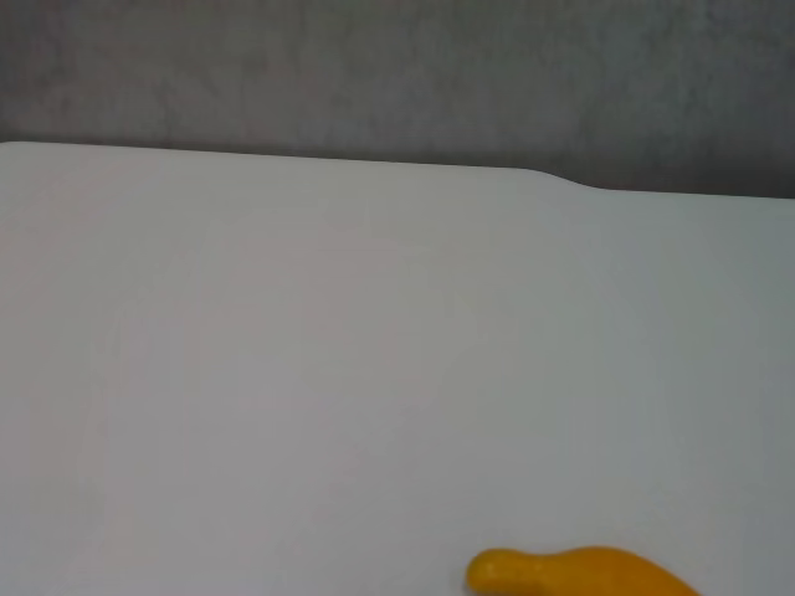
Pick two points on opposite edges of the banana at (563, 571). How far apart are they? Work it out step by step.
Real span ~ 7.0 cm
Edges: (466, 571), (668, 571)
Span in the image = 668 - 466 = 202 px
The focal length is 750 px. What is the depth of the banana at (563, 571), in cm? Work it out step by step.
Distance = focal length * real span / span in the image = 750 * 7.0 / 202 = 26.0 cm
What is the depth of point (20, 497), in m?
0.30
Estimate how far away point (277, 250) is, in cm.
44.6
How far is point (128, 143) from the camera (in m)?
0.54
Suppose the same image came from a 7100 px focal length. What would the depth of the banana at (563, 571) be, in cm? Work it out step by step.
Distance = focal length * real span / span in the image = 7100 * 7.0 / 202 = 246.0 cm
